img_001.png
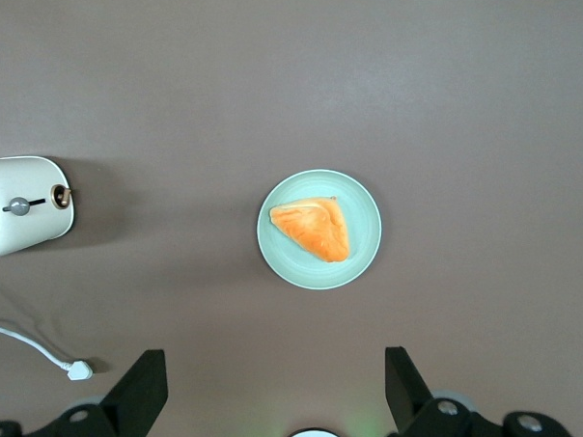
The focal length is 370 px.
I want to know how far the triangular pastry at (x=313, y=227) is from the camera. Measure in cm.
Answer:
58.0 centimeters
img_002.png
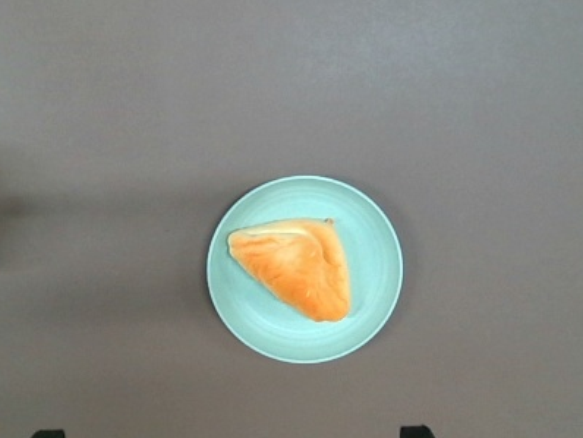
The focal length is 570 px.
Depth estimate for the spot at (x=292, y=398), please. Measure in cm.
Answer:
62.9 centimeters
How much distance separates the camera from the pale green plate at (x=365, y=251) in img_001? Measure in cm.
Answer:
61.6 centimeters
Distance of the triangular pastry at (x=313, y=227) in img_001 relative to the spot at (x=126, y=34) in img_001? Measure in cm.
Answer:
41.4 centimeters
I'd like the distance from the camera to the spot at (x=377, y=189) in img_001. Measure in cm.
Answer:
60.6 centimeters
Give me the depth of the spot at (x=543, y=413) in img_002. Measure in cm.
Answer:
63.4 centimeters
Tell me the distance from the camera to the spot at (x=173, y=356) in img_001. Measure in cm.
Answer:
68.2 centimeters
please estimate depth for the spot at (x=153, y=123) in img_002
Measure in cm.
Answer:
57.3 centimeters
